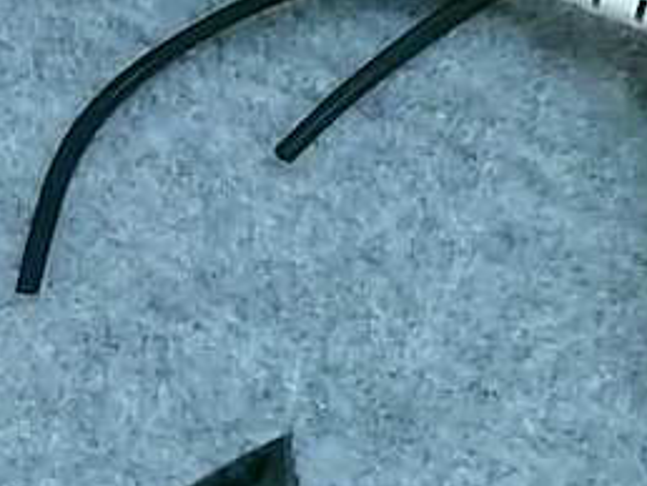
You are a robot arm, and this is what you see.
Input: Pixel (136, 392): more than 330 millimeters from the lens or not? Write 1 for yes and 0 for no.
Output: 0
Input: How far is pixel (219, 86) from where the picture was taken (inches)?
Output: Maybe 8.4 inches.
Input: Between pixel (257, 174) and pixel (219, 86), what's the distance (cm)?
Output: Around 1.8 centimeters, point to point.
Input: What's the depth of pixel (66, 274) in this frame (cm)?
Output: Looks like 22.2 centimeters.
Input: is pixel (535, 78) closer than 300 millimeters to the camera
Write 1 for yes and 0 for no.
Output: 1
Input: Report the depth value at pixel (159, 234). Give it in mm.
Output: About 217 millimeters.
